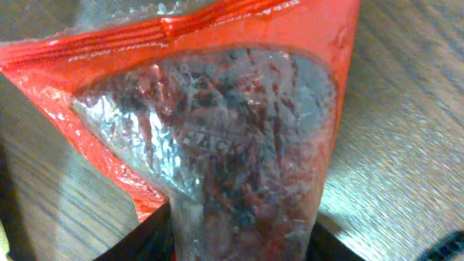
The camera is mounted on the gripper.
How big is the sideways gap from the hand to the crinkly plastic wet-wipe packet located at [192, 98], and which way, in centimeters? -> left 1.1 cm
